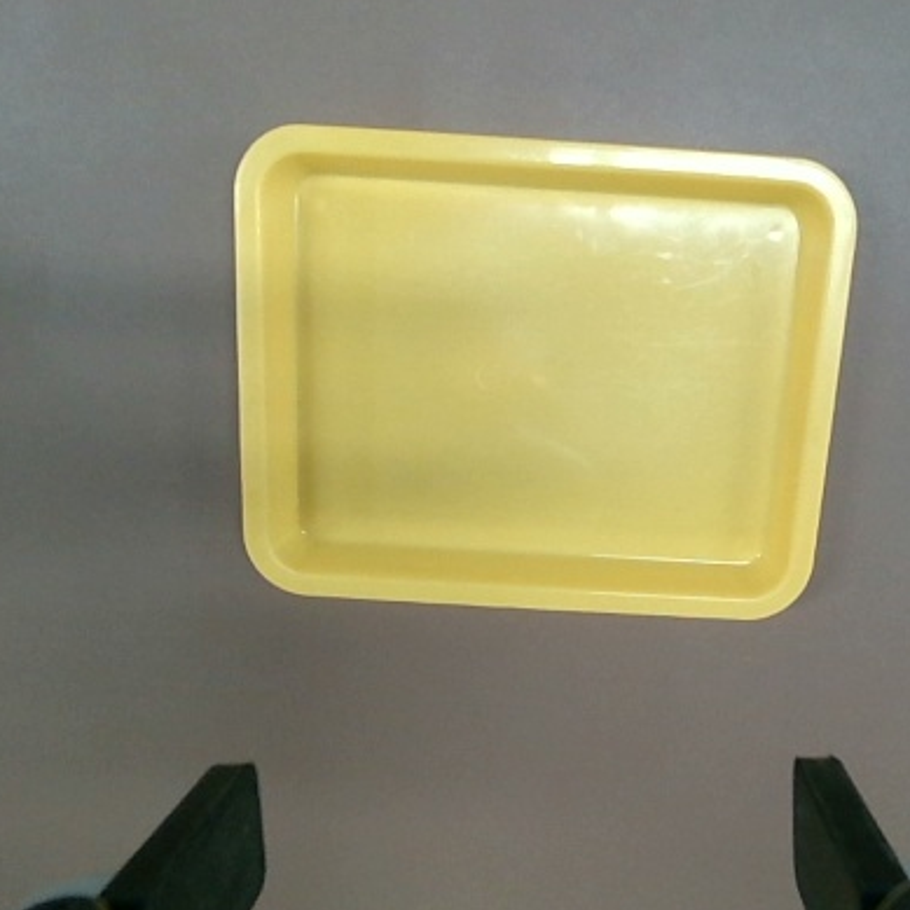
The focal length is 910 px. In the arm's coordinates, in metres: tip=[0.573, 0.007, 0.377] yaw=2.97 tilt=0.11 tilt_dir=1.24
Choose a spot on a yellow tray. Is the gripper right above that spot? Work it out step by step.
Yellow tray: pixel (539, 366)
Where the gripper would land: (574, 400)
Error right in the image ≈ -0.020 m
Error up in the image ≈ 0.021 m
Image right, in the arm's axes = (cos(yaw), sin(yaw)) = (cos(2.97), sin(2.97)) = (-0.985, 0.171)
Image up, in the arm's axes = (-sin(yaw), cos(yaw)) = (-0.171, -0.985)
Move = error right × image right + error up × image up = -0.020 × (-0.985, 0.171) + 0.021 × (-0.171, -0.985) = (0.016, -0.024) m
New position = tip + move = (0.573, 0.007) + (0.016, -0.024) = (0.589, -0.017) m
Length of the move = √(0.016² + (-0.024)²) = 0.029 m
Lined up (within 0.02 m)? 0.029 ≥ 0.02, so no
